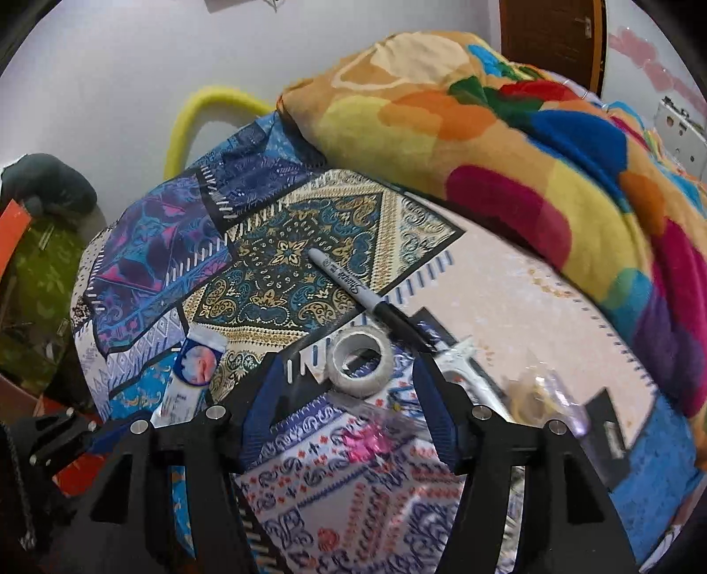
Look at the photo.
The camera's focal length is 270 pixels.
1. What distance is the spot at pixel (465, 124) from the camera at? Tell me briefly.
Somewhere near 23.0 centimeters.
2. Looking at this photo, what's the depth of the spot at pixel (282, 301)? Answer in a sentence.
The camera is 20.8 centimeters from the spot at pixel (282, 301).
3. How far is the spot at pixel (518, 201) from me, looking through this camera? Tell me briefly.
19.9 centimeters from the camera.
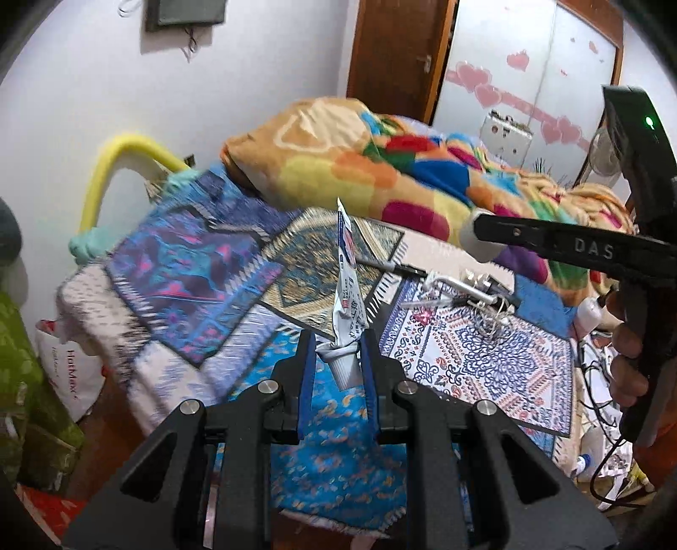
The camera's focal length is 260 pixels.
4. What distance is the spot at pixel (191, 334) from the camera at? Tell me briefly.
Somewhere near 25.9 centimeters.
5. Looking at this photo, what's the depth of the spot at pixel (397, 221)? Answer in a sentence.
The camera is 47.7 centimeters from the spot at pixel (397, 221).
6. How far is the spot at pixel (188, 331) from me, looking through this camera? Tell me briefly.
26.0 centimeters from the camera.
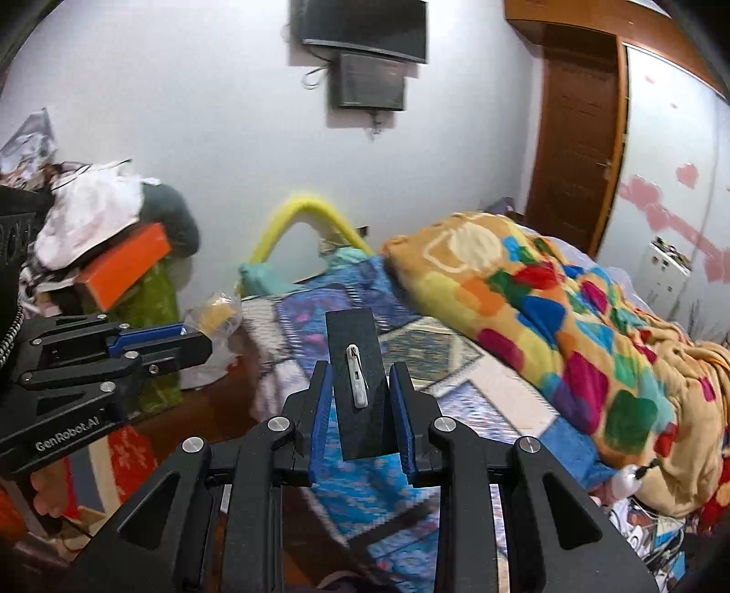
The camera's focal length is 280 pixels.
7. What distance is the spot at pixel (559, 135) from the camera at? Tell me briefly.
Somewhere near 178.9 centimeters.
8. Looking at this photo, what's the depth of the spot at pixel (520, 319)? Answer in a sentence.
The camera is 61.3 centimeters from the spot at pixel (520, 319).
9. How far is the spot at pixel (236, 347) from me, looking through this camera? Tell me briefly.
81.4 centimeters from the camera.
